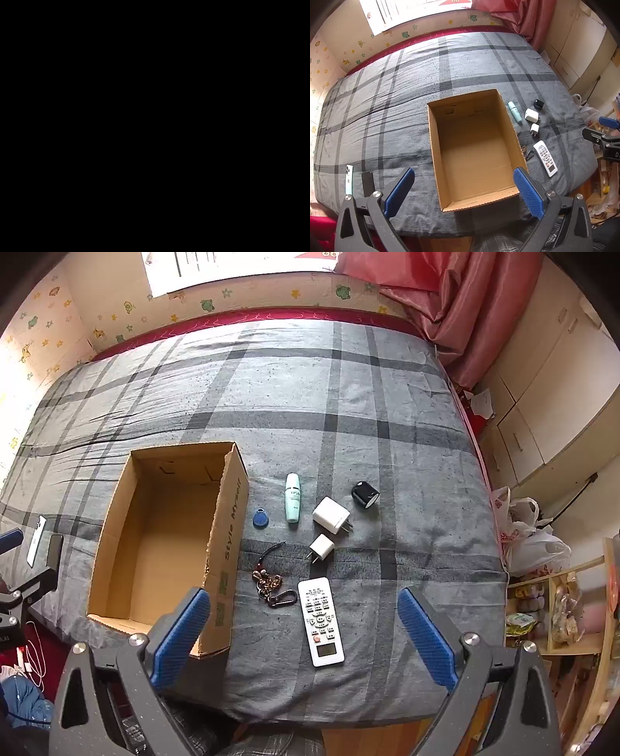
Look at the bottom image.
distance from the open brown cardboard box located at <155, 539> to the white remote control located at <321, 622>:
12.9 in
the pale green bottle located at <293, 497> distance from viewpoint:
15.6 in
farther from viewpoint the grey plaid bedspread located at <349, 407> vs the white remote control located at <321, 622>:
the grey plaid bedspread
